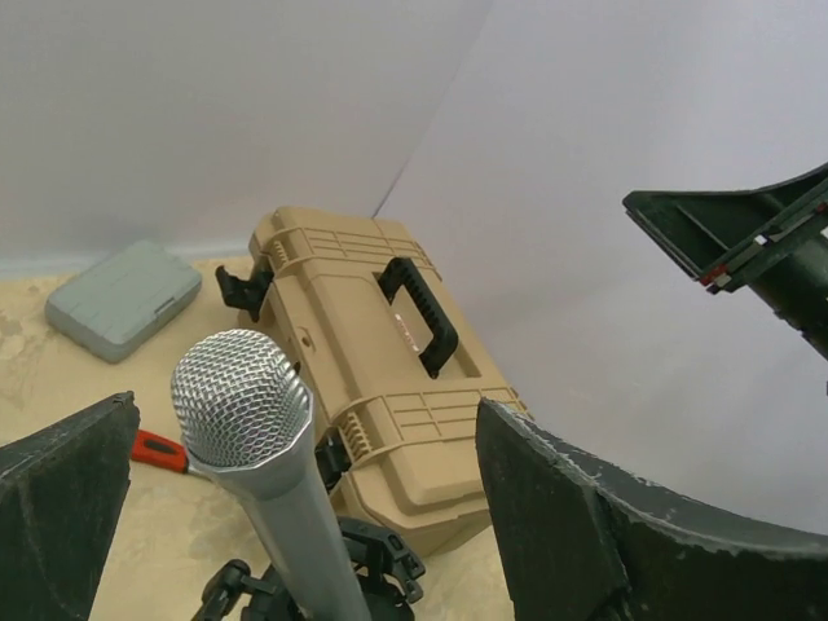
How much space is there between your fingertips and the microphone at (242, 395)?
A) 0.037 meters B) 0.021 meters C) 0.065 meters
A)
